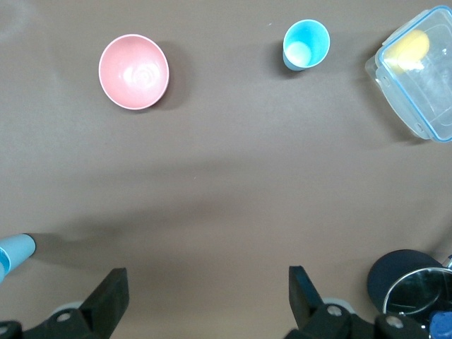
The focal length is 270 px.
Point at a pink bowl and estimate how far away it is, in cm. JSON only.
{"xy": [134, 70], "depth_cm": 54.5}
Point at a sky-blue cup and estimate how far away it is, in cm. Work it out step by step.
Pixel: (306, 39)
Endpoints: (306, 19), (306, 68)
Size in pixels = 68 - 19 = 49 px
Actual size ≈ 8.6 cm
Depth = focal length · actual size / size in pixels = 270 · 8.6 / 49 = 47.4 cm
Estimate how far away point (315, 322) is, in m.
0.098
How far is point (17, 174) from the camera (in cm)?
60.4
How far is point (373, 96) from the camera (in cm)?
52.8
